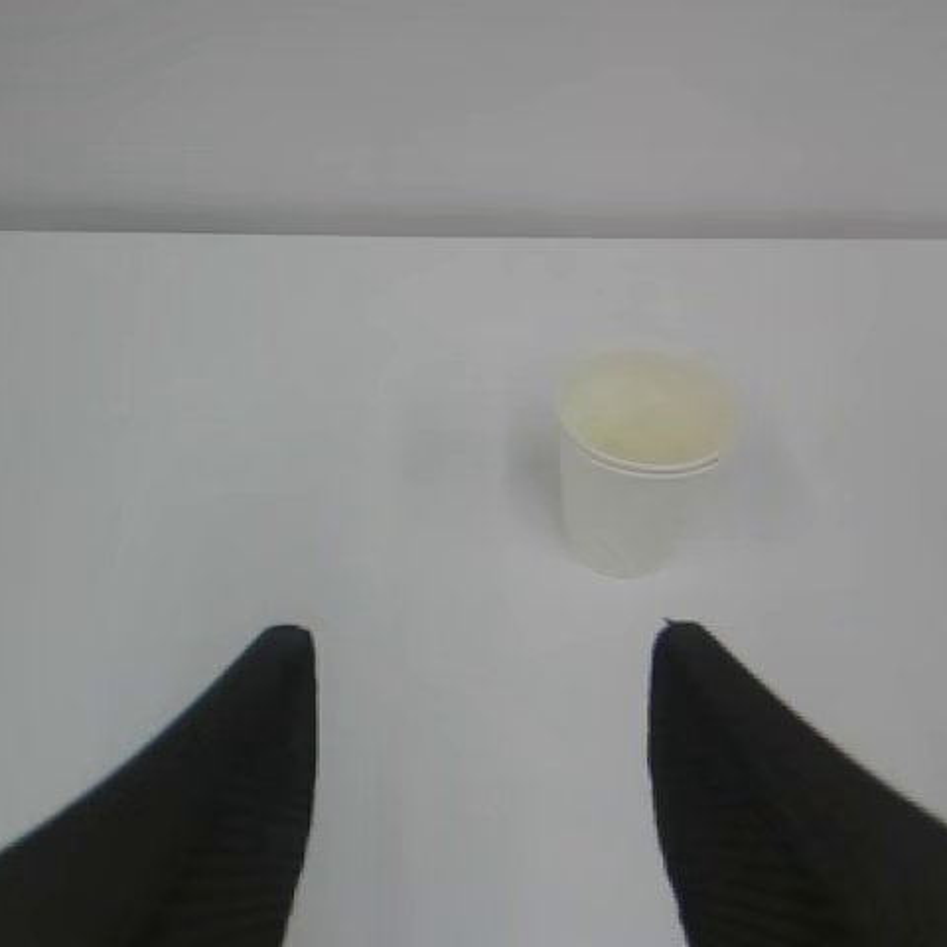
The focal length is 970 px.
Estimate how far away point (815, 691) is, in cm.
39.6
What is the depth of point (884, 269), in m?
0.575
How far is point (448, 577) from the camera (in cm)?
43.0
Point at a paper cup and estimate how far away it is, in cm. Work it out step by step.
Location: (648, 415)
Edge pixels: (648, 352), (648, 571)
Apparent size = 571 - 352 = 219 px
Actual size ≈ 9.5 cm
Depth = focal length · actual size / apparent size = 970 · 9.5 / 219 = 42.1 cm
